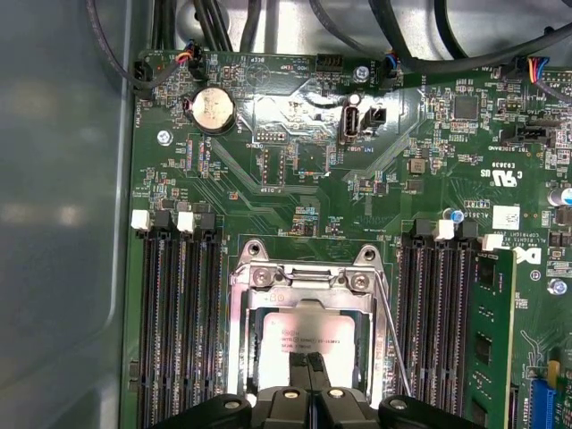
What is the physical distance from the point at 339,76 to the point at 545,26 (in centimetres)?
11.6

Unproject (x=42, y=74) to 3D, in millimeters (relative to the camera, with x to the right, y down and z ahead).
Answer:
(-79, -47, 113)

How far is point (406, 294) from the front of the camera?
0.169 m

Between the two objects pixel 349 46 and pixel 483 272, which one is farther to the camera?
pixel 349 46

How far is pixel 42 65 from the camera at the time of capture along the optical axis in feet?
0.370

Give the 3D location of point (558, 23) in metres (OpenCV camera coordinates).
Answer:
(0.143, -0.103, 0.185)

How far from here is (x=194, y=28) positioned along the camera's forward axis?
0.187m

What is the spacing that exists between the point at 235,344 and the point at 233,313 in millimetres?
15

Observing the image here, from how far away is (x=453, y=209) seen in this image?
17.1 cm

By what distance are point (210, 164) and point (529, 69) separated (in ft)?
0.494

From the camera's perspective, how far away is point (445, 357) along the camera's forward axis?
0.168 metres

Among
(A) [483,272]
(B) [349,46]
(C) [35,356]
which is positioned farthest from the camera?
(B) [349,46]

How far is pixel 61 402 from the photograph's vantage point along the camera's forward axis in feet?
0.436

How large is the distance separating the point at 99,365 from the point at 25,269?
0.071 meters

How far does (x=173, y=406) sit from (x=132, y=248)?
3.13 inches

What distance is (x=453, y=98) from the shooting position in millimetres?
172

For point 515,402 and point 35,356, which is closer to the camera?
point 35,356

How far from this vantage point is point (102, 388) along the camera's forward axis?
0.539 ft

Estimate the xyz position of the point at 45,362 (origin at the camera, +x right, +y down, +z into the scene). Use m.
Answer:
(-0.084, 0.050, 0.122)

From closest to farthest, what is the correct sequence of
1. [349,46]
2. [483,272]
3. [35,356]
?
1. [35,356]
2. [483,272]
3. [349,46]

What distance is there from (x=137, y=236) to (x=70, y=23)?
86 millimetres

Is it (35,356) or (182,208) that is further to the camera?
(182,208)

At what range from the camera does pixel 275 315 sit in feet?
0.539
